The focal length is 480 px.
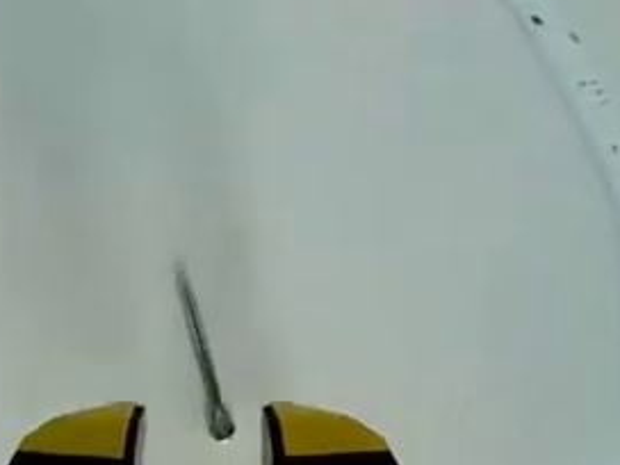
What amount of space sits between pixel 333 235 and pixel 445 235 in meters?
0.047

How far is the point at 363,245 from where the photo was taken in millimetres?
172

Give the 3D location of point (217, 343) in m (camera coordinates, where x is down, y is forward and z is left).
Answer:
(0.035, 0.147, 0.028)

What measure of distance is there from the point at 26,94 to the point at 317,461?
0.519 ft

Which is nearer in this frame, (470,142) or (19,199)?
(19,199)

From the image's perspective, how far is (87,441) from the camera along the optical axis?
0.083 m

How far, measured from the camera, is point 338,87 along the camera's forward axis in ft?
0.630

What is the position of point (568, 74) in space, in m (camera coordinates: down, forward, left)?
(-0.085, 0.247, -0.158)

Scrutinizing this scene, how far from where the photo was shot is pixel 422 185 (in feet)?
0.616

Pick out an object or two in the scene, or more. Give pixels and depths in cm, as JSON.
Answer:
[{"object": "loose cotter pin", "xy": [206, 354], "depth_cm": 14.4}]

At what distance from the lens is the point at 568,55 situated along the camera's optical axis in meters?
0.254

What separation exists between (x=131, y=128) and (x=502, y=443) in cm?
18.3

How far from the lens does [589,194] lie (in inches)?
8.61

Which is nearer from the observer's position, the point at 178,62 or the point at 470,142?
the point at 178,62

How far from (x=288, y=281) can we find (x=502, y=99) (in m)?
0.143

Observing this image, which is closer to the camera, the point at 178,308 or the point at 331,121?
the point at 178,308

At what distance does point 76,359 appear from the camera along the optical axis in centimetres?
13.2

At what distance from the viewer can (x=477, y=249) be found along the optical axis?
0.186 meters
